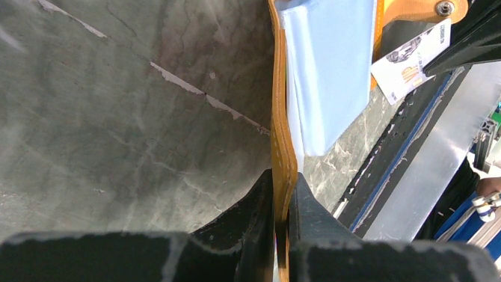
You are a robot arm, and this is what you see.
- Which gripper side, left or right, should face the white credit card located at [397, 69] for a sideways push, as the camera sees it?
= right
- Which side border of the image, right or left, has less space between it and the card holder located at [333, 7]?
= right
